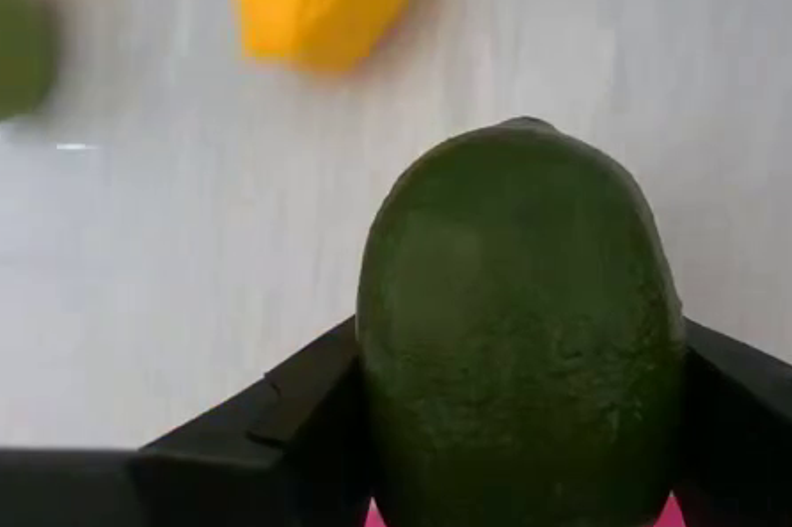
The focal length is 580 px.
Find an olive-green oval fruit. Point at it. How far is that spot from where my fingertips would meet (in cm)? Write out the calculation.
Where the fingertips would meet: at (512, 340), depth ≈ 11.0 cm
Olive-green oval fruit: at (519, 322), depth ≈ 7.2 cm
Ahead = object depth - fingertip depth = 7.2 - 11.0 = -3.8 cm
Right of the fingertips ≈ -0.3 cm
Down from the fingertips ≈ -0.9 cm
Straight-line distance = √(ahead² + right² + down²) = √((-3.8)² + (-0.3)² + (-0.9)²) = 3.9 cm
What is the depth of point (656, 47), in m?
0.19
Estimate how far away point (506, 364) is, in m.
0.07
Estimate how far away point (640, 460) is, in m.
0.07
